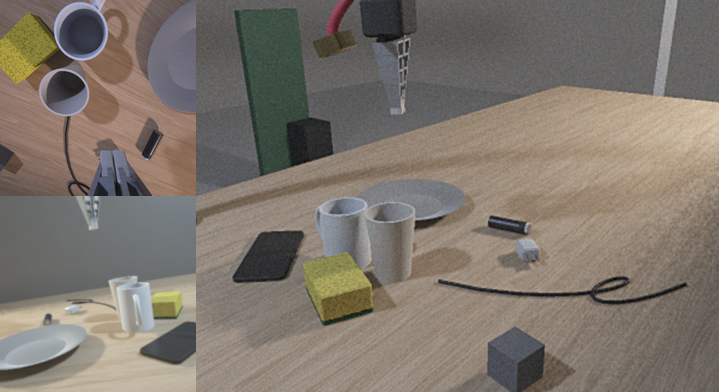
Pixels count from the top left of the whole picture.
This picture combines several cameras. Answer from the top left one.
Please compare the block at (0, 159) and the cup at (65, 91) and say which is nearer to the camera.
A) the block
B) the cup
B
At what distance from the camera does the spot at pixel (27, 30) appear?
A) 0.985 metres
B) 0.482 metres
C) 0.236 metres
C
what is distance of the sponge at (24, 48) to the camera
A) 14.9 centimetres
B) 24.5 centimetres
B
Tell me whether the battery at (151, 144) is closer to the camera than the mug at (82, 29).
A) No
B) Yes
A
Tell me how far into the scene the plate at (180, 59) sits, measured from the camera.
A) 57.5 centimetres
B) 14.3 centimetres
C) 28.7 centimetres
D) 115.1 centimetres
C
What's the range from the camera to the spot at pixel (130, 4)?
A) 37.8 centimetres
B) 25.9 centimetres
B
